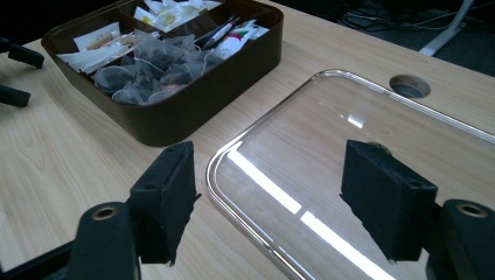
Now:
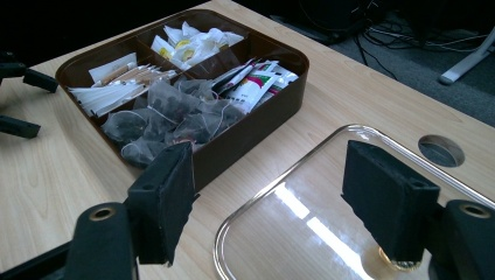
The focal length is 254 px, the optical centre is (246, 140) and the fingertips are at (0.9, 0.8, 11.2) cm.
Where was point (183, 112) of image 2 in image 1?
[169, 62]
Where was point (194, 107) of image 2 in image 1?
[178, 58]
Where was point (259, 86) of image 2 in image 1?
[239, 39]
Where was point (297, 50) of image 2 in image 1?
[271, 6]
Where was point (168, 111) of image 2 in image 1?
[155, 61]
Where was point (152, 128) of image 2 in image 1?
[140, 78]
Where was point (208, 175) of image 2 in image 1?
[196, 119]
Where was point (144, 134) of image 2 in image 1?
[133, 84]
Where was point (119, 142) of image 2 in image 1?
[110, 93]
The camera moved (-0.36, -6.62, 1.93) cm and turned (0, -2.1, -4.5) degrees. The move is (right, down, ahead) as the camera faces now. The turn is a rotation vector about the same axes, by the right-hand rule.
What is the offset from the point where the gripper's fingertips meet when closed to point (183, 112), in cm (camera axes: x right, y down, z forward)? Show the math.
Match in image 1: (169, 62)
Lens distortion: small
With the camera's turn undone = (169, 62) rotated by (0, 2.1, 4.5) degrees = (185, 57)
Disparity in y = 57 − 112 = -55 px
Pixels from centre = 57 − 140 = -83 px
Depth = (focal length × move down − pixels from centre × move ahead) / disparity = (254 × (-6.62) − (-83) × 1.93) / (-55) = (-1681.48 − (-160.19)) / (-55) = -1521.29 / (-55) = 27.7 cm
Right of the camera = (x − centre x) × depth / focal length = (183 − 246) × 27.7 / 254 = -6.9 cm
Down from the camera = (y − centre y) × depth / focal length = (112 − 140) × 27.7 / 254 = -3.1 cm
Offset = (right, down, depth) − fingertips = (-6.9, -3.1, 27.7) − (0.9, 0.8, 11.2) = (-7.8, -3.9, 16.5) cm
Between the fingers? no
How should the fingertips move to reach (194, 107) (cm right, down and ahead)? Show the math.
Match in image 1: (178, 58)
Lens distortion: small
With the camera's turn undone = (178, 58) rotated by (0, 2.1, 4.5) degrees = (194, 54)
Disparity in y = 54 − 107 = -53 px
Pixels from centre = 54 − 140 = -86 px
Depth = (focal length × move down − pixels from centre × move ahead) / disparity = (254 × (-6.62) − (-86) × 1.93) / (-53) = (-1681.48 − (-165.98)) / (-53) = -1515.5 / (-53) = 28.6 cm
Right of the camera = (x − centre x) × depth / focal length = (194 − 246) × 28.6 / 254 = -5.9 cm
Down from the camera = (y − centre y) × depth / focal length = (107 − 140) × 28.6 / 254 = -3.7 cm
Offset = (right, down, depth) − fingertips = (-5.9, -3.7, 28.6) − (0.9, 0.8, 11.2) = (-6.8, -4.5, 17.4) cm
Between the fingers? no
